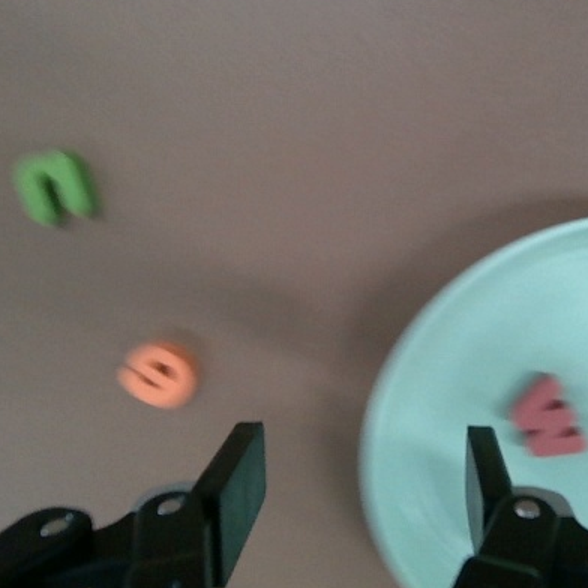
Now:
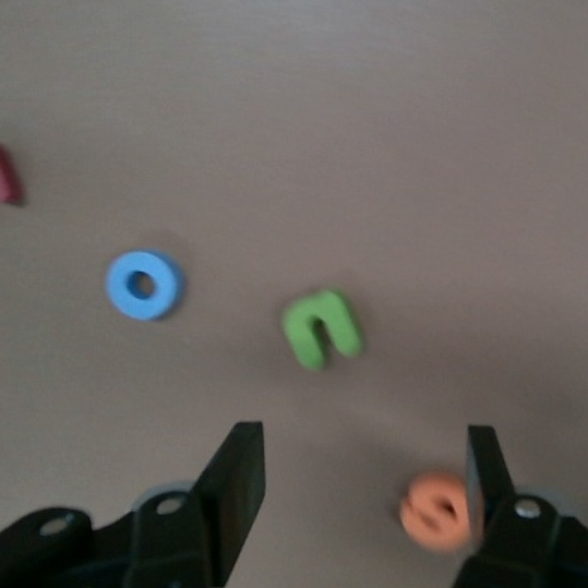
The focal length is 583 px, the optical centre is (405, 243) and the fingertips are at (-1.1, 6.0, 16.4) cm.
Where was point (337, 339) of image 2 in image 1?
[68, 200]
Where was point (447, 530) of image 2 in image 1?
[166, 389]
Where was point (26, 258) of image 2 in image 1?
out of view
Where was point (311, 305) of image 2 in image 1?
[42, 163]
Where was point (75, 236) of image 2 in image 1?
out of view
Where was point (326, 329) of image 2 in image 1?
[57, 189]
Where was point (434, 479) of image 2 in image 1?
[151, 345]
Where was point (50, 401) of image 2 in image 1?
out of view
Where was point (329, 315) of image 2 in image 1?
[61, 176]
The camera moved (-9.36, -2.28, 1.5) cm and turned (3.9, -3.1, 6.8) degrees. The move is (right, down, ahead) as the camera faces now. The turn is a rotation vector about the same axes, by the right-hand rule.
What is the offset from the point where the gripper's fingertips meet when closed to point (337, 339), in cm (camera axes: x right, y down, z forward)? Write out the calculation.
In image 1: (68, 200)
Lens distortion: small
With the camera's turn undone = (68, 200) rotated by (-3.9, 3.1, -6.8) degrees = (109, 277)
Disparity in x = 109 - 337 = -228 px
Pixels from centre = 109 - 405 = -296 px
Depth = (focal length · move right - pixels from centre · move ahead) / disparity = (583 · (-9.36) - (-296) · 1.5) / (-228) = (-5456.88 - (-444)) / (-228) = -5012.88 / (-228) = 22.0 cm
Right of the camera = (x - centre x) · depth / focal length = (337 - 405) · 22.0 / 583 = -2.6 cm
Down from the camera = (y - centre y) · depth / focal length = (339 - 243) · 22.0 / 583 = 3.6 cm
Offset = (right, down, depth) - fingertips = (-2.6, 3.6, 22.0) - (-1.1, 6.0, 16.4) = (-1.5, -2.4, 5.6) cm
Between the fingers? no
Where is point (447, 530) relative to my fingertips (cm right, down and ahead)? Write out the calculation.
In image 1: (166, 389)
Lens distortion: small
With the camera's turn undone = (166, 389) rotated by (-3.9, 3.1, -6.8) degrees = (219, 454)
Disparity in x = 219 - 447 = -228 px
Pixels from centre = 219 - 405 = -186 px
Depth = (focal length · move right - pixels from centre · move ahead) / disparity = (583 · (-9.36) - (-186) · 1.5) / (-228) = (-5456.88 - (-279)) / (-228) = -5177.88 / (-228) = 22.7 cm
Right of the camera = (x - centre x) · depth / focal length = (447 - 405) · 22.7 / 583 = 1.6 cm
Down from the camera = (y - centre y) · depth / focal length = (530 - 243) · 22.7 / 583 = 11.2 cm
Offset = (right, down, depth) - fingertips = (1.6, 11.2, 22.7) - (-1.1, 6.0, 16.4) = (2.7, 5.2, 6.3) cm
Between the fingers? no
